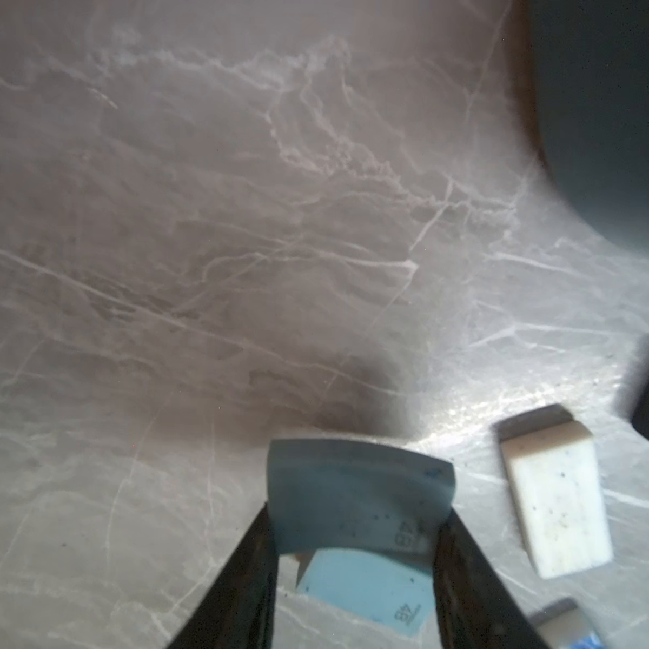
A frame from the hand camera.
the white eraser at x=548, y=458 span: 4.6 centimetres
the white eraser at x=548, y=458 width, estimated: 2.5 centimetres
